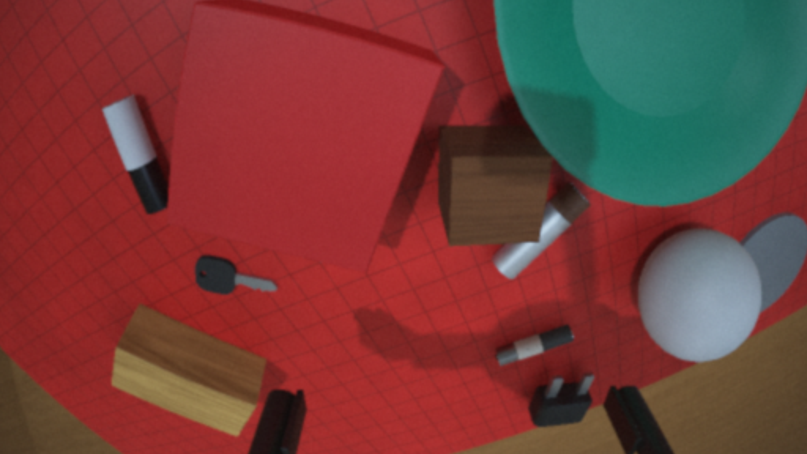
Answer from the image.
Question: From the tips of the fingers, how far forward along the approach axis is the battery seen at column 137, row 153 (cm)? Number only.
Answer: 4.7

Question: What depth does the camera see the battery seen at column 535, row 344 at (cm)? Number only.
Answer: 23.1

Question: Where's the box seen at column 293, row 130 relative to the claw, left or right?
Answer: left

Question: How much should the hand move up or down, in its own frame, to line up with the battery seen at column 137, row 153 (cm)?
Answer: up 7.9

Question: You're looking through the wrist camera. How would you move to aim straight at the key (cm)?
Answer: left 10.6; up 1.2

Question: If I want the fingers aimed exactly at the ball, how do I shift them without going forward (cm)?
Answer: right 10.8; up 2.1

